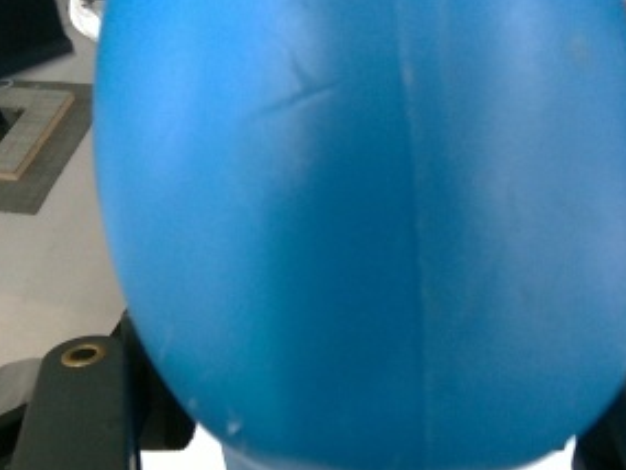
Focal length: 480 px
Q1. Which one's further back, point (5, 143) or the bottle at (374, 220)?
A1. Point (5, 143) is further.

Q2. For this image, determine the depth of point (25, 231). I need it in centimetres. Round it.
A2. Looks like 121 centimetres.

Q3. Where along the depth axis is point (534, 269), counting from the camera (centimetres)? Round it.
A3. Somewhere near 5 centimetres.

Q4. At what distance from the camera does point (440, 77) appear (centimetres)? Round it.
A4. 5 centimetres or so.

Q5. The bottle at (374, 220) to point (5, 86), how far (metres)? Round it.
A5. ~1.92 metres

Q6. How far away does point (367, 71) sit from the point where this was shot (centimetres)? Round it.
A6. The depth is 5 centimetres.

